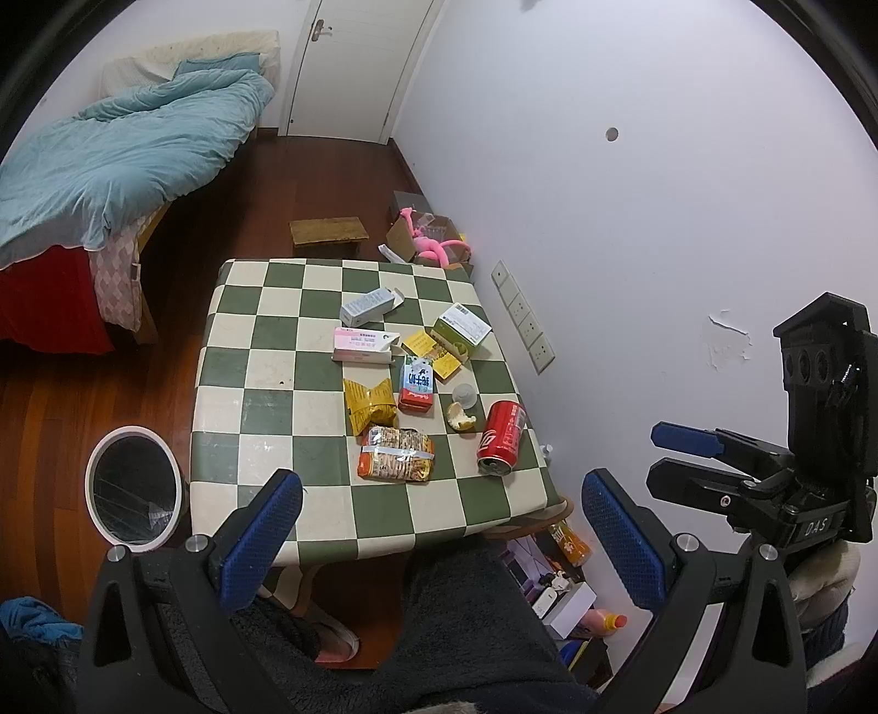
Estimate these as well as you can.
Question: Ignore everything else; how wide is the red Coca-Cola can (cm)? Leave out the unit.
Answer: 5.6

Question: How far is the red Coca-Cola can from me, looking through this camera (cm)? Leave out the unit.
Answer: 48.0

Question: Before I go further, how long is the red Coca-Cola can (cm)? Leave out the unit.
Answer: 12.1

